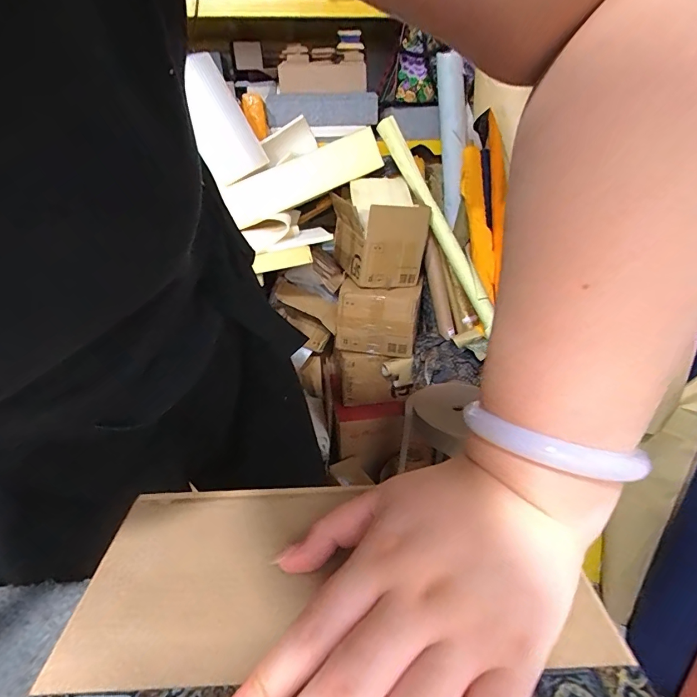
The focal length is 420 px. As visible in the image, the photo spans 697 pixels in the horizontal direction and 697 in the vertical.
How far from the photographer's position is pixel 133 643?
7.38 inches

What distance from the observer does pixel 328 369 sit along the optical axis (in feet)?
5.526

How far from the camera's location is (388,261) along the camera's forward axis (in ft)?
4.430

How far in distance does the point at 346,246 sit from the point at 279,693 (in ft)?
4.344

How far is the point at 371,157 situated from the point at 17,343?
1369mm

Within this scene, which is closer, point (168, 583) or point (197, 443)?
point (168, 583)

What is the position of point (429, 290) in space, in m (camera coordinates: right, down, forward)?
(0.289, -0.208, 1.502)

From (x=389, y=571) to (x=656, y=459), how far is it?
3.232ft

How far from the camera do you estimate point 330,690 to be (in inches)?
5.70

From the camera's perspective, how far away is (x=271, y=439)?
539 mm

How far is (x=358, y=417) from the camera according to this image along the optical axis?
1.494 m

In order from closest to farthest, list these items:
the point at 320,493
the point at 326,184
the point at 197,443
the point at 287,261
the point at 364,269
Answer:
the point at 320,493, the point at 197,443, the point at 287,261, the point at 364,269, the point at 326,184

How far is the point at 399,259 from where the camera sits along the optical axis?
1335mm

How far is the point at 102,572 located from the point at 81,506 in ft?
0.804

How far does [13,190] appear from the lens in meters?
0.210

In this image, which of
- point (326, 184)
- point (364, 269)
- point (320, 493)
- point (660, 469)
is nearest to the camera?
point (320, 493)

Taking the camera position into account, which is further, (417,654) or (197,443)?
(197,443)

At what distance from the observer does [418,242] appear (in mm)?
1316

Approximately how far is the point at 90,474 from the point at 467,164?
5.299 ft

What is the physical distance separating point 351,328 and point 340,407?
1.047ft

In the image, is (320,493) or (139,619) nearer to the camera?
(139,619)

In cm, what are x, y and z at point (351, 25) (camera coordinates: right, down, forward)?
(0.9, -121.5, 158.2)

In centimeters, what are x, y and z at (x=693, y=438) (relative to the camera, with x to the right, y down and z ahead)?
(71.0, 18.5, 86.6)
